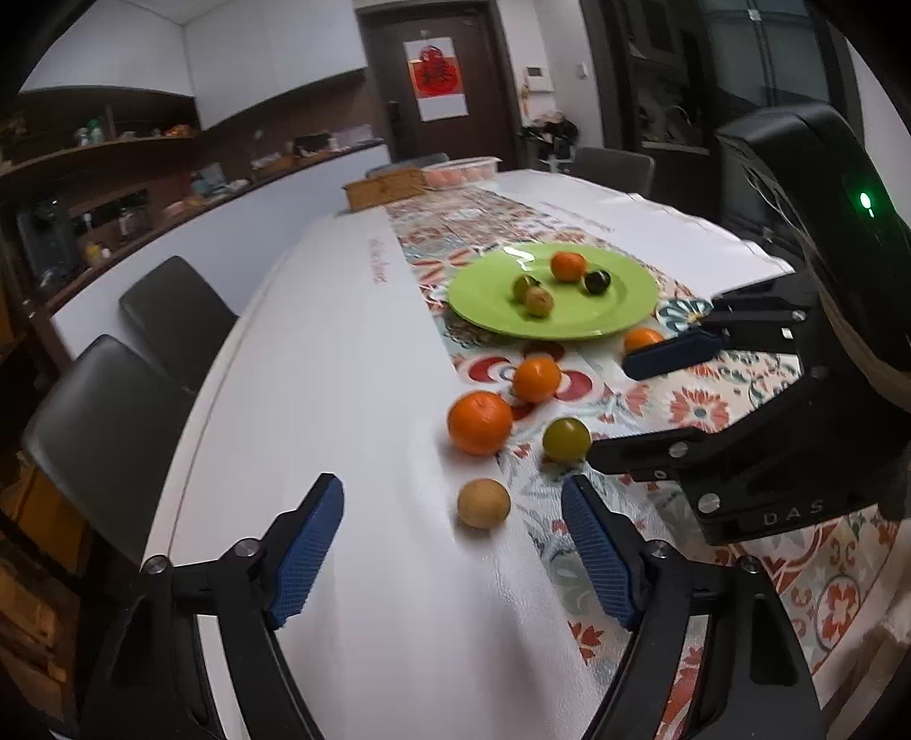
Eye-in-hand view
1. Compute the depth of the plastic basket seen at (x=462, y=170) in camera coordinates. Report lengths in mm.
955mm
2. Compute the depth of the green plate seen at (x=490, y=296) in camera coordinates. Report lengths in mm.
356mm
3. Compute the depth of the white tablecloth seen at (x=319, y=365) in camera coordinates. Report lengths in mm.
336mm
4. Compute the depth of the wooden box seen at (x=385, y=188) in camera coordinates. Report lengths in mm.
971mm
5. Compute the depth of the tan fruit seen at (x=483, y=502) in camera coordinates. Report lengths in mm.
168mm
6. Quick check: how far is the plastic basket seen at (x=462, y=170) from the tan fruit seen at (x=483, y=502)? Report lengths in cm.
108.2cm
